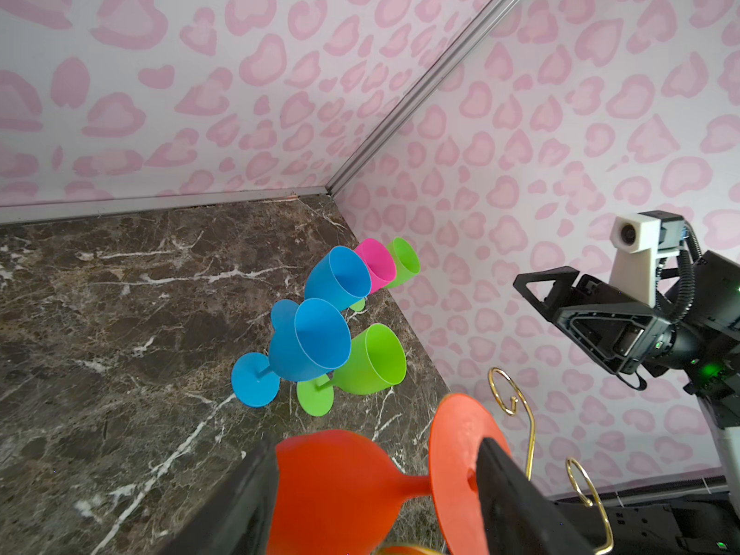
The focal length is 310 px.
Pixel (547, 466) appears at a camera distance of 83 cm.
Pixel (717, 353) appears at a camera distance of 32 cm.
Pixel (159, 483) appears at a camera distance of 33 cm.
Pixel (649, 195) appears at a camera distance of 60 cm.
Pixel (83, 253) appears at a camera distance of 38 cm.
Pixel (273, 471) appears at a camera distance of 9 cm.
The distance from the camera to pixel (403, 411) is 65 cm.
